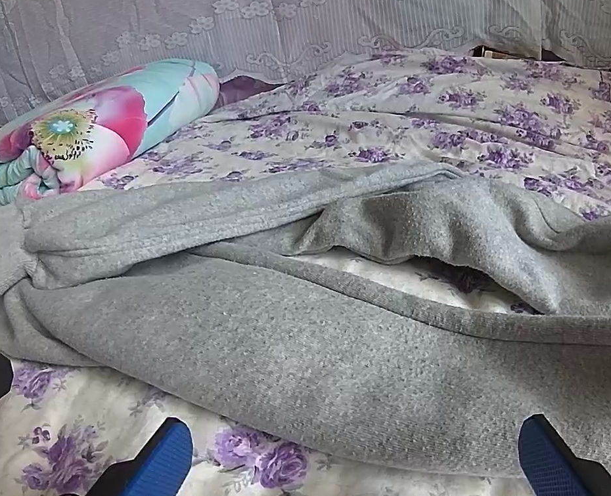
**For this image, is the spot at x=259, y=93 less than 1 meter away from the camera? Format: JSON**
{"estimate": true}

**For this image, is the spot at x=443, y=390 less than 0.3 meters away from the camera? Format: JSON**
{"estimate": true}

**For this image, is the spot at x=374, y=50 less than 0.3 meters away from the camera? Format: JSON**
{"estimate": false}

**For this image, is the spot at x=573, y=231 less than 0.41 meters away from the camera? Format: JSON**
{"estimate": true}

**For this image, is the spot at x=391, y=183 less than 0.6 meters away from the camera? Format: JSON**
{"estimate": true}

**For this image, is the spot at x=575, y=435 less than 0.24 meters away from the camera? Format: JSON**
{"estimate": true}

